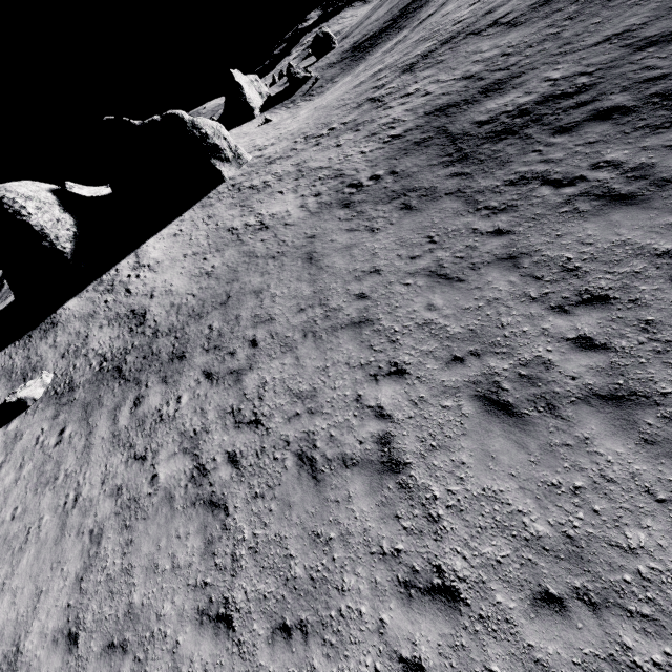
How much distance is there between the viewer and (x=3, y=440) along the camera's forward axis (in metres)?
14.4

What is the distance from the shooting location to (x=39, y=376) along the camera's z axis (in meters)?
16.3

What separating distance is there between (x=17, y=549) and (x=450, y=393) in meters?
13.2

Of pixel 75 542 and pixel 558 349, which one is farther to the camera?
pixel 75 542

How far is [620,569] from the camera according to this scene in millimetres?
4164

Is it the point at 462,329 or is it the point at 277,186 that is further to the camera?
the point at 277,186

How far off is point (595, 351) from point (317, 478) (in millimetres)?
5793

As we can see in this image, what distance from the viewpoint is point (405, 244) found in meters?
10.9

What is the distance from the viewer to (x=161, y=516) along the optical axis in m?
8.48

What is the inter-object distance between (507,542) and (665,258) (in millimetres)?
5921

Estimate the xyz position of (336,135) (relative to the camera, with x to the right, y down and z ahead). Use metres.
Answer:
(0.03, -13.06, 21.94)

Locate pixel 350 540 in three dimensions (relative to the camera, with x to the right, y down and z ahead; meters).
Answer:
(0.25, 3.64, 5.99)

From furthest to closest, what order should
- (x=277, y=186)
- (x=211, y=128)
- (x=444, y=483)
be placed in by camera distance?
(x=211, y=128), (x=277, y=186), (x=444, y=483)

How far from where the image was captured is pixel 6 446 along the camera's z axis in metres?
13.9

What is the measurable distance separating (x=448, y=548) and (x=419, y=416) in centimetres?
235

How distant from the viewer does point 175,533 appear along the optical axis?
7.91m

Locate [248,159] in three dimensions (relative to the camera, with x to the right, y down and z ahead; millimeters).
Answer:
(-7665, -15468, 29375)

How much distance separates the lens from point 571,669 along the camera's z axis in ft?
12.7

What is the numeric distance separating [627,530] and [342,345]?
6538 millimetres

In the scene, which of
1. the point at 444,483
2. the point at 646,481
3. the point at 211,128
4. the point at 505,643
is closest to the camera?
the point at 505,643

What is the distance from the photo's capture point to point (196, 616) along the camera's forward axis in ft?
21.1

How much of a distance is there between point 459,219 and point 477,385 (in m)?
5.81

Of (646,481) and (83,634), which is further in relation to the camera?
(83,634)
